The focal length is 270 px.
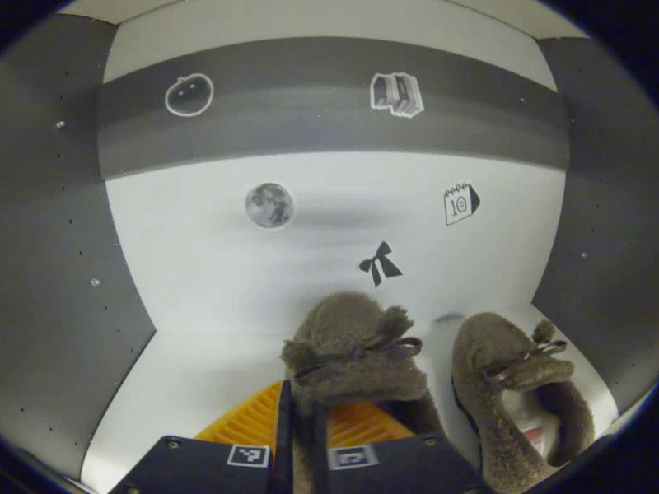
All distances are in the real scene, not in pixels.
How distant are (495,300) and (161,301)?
15.15 inches

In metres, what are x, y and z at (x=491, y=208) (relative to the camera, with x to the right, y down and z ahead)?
(0.163, -0.043, 0.224)

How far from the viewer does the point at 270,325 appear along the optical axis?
9.88 inches

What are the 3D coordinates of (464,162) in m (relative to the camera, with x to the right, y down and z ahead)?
(0.123, -0.085, 0.203)

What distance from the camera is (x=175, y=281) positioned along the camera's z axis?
0.727 ft

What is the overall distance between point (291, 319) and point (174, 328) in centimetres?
13.6

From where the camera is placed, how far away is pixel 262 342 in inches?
9.28

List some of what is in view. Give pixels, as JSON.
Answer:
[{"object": "shoe cabinet", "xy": [199, 370]}]

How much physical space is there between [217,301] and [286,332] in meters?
0.079

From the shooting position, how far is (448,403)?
0.160 meters

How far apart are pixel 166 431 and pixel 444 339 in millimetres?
269

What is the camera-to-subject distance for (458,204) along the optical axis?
219 millimetres

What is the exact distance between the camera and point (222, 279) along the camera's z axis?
0.226m

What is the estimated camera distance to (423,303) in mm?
260

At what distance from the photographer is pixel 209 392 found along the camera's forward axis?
169mm
